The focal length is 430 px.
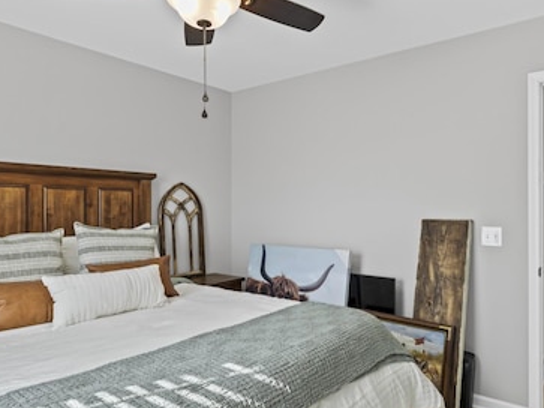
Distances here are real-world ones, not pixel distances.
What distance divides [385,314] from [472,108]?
1.56 m

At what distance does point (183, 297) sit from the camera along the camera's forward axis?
2.66m

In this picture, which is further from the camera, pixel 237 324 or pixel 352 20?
pixel 352 20

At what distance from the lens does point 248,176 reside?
13.7 feet

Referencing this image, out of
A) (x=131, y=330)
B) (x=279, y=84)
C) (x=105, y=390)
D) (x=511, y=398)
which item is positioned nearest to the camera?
(x=105, y=390)

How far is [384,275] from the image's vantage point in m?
3.19

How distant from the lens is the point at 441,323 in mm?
2710

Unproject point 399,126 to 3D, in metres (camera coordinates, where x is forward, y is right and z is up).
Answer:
(3.11, 0.97, 0.58)

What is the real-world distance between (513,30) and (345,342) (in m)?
2.25

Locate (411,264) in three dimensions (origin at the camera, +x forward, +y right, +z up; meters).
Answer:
(3.05, 1.04, -0.45)

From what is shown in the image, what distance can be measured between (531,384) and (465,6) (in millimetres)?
2319

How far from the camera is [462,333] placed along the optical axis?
104 inches

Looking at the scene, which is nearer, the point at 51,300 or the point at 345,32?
the point at 51,300

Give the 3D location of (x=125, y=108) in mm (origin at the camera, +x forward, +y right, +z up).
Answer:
(3492, -1122, 739)

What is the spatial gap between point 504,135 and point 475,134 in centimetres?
18

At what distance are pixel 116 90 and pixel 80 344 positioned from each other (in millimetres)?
2216

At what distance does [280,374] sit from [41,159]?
241 centimetres

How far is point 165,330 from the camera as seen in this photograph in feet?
6.47

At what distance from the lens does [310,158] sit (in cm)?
370

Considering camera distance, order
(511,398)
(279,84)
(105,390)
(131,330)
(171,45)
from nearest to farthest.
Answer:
(105,390)
(131,330)
(511,398)
(171,45)
(279,84)

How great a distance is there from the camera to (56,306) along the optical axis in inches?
84.1

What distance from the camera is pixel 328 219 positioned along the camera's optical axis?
3.56 metres

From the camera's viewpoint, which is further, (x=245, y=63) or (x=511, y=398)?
(x=245, y=63)
